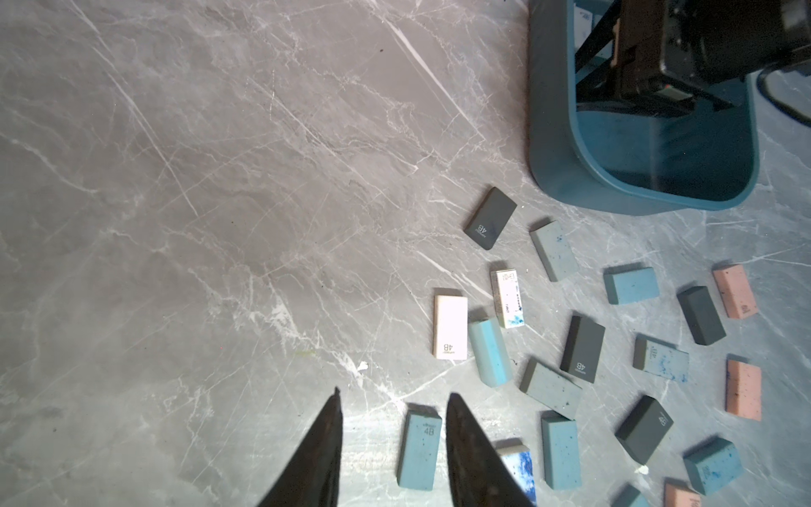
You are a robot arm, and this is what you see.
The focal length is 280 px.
To fit around the light blue eraser at (485, 330), the fingers should spread 0.024 m.
The small printed box at (502, 279) and the light blue eraser at (485, 330) are 0.040 m apart.
Of the dark teal storage box at (626, 164) and the small printed box at (502, 279), the one sitting further away is the dark teal storage box.
